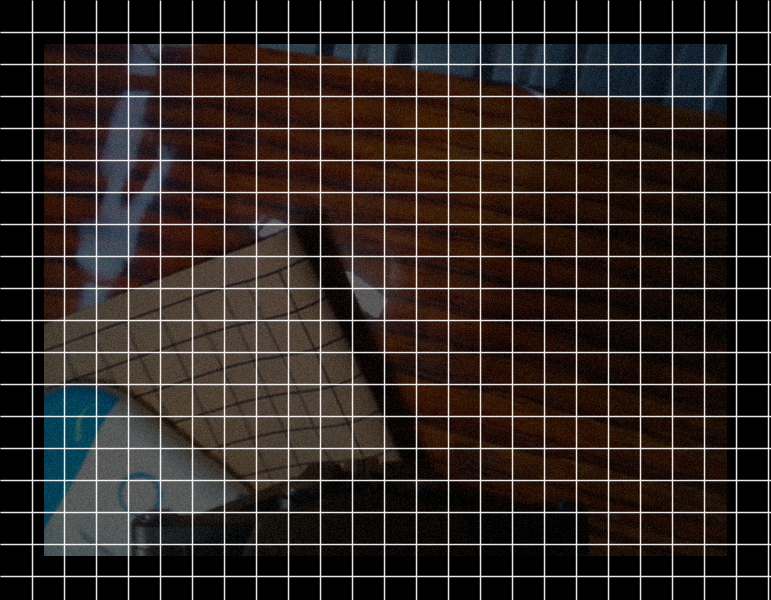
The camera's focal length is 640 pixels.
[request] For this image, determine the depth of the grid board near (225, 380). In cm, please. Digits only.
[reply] 36.1
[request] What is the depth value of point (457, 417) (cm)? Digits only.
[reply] 35.0
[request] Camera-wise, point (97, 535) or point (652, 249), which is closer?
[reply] point (652, 249)
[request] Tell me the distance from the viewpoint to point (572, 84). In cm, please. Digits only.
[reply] 29.8
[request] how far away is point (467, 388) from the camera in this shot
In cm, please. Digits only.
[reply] 34.5
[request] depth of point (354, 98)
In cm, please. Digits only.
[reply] 31.6
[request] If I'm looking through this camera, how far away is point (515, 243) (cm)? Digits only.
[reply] 32.1
